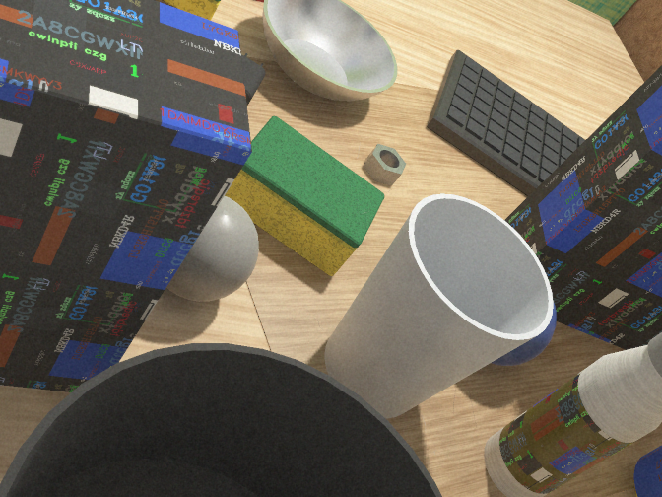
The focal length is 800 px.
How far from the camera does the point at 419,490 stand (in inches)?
12.40

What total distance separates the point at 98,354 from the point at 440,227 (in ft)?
0.61

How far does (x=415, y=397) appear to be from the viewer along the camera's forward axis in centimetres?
42.2

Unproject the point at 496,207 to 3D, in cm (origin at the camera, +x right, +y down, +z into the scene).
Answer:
(13.3, -3.3, 63.6)

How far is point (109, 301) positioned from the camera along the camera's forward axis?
12.37 inches

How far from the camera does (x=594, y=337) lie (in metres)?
0.59

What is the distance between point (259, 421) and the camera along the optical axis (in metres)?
0.34

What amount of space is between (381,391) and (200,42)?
0.21 metres

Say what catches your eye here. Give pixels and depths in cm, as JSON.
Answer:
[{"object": "sponge", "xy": [304, 196], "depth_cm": 46.9}, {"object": "cup", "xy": [419, 325], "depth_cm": 37.7}, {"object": "bottle", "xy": [596, 413], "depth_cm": 40.1}, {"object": "bowl", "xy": [329, 48], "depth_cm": 64.2}]

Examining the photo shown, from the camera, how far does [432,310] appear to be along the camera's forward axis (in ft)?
1.20

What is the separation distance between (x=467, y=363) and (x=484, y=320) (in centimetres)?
5.6

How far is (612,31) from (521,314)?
75.1 cm

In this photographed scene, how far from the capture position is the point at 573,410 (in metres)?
0.41

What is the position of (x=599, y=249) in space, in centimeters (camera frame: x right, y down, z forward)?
(17.8, 0.1, 52.5)

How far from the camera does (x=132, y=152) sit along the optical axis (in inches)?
9.98
